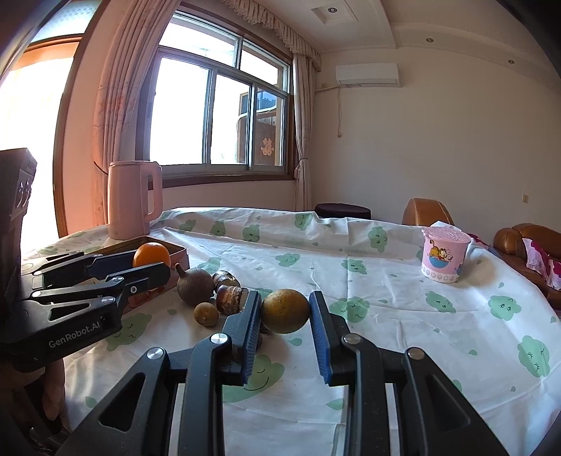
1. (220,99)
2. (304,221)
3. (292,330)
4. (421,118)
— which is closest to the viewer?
(292,330)

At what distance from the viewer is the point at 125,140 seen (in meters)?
0.867

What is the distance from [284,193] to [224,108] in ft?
3.787

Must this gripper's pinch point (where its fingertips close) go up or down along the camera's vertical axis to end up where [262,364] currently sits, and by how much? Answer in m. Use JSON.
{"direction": "down", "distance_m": 0.072}

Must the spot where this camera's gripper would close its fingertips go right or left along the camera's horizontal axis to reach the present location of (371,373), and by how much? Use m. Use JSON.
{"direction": "right", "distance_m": 0.028}

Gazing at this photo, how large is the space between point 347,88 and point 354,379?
293.9 centimetres

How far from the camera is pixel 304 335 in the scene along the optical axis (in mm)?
206

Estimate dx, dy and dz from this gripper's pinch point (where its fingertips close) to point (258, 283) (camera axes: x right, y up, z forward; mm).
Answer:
(-37, -25, 180)

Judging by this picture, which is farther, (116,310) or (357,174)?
(357,174)

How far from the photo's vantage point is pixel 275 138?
2277 mm

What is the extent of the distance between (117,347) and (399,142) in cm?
266.1

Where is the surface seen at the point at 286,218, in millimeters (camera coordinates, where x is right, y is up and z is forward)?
(9, 56, 509)

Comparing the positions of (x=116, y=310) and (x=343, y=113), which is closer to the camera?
(x=116, y=310)

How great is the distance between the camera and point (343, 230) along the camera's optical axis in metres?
0.459

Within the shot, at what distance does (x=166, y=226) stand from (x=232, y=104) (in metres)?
1.630

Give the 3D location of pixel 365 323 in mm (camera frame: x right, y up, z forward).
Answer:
(93, -93, 220)

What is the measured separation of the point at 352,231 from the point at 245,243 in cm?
23.7

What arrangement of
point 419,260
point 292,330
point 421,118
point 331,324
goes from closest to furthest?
point 331,324
point 292,330
point 419,260
point 421,118

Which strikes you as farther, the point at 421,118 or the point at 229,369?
the point at 421,118

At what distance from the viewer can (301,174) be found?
2.400 meters

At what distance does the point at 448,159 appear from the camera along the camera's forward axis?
1.710 metres

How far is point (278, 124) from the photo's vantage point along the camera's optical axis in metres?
2.236

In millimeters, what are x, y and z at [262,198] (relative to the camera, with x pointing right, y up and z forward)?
(-204, 419, 2075)

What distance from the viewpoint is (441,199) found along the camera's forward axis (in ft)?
6.143

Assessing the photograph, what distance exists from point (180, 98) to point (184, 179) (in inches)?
25.53

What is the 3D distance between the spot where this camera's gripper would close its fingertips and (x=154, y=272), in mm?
95

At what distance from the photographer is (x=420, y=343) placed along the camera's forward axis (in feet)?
0.586
